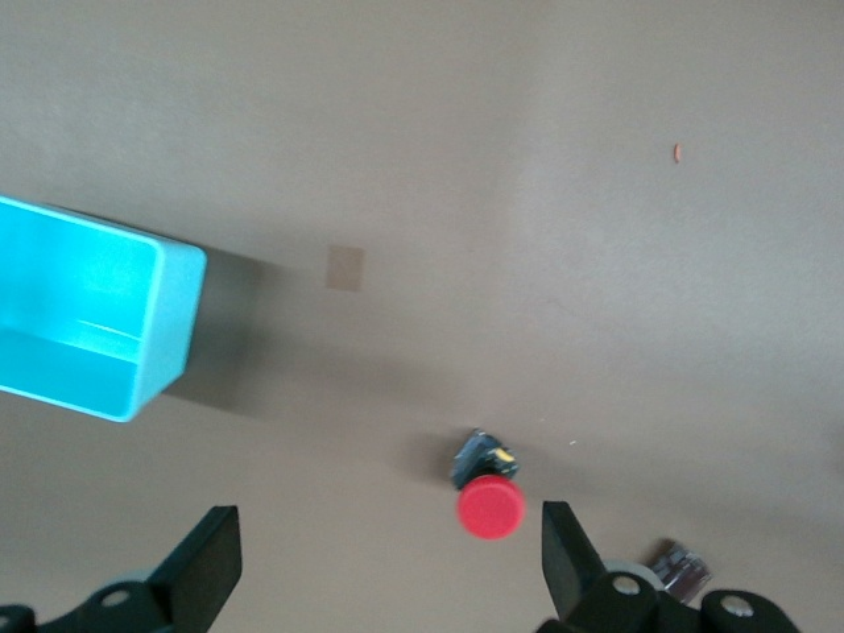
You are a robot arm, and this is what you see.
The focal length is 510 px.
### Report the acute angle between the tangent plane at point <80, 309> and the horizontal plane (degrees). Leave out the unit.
1

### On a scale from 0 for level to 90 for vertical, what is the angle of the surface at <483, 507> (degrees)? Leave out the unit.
2

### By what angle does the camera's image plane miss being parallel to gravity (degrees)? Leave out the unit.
81

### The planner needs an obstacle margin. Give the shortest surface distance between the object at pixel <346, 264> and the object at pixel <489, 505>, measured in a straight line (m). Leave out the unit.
0.13

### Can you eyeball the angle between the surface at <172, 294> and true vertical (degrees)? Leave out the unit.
6

